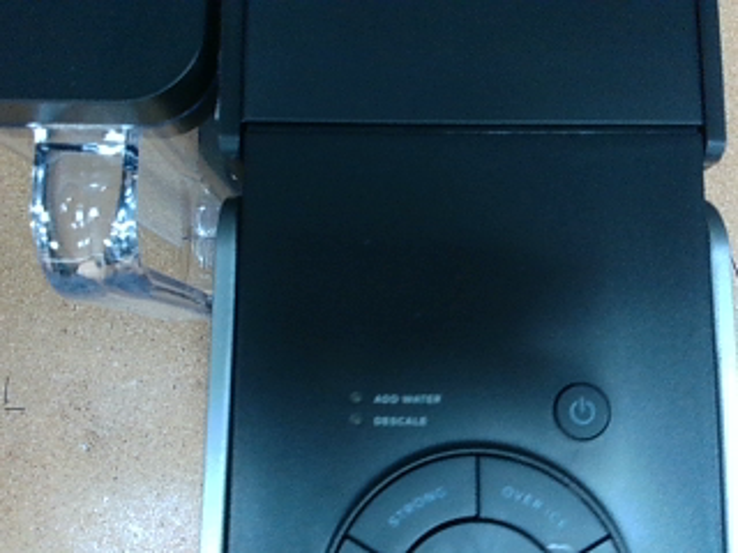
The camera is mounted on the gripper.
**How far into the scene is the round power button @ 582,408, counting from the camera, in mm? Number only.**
157

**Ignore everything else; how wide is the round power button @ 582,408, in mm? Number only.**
12

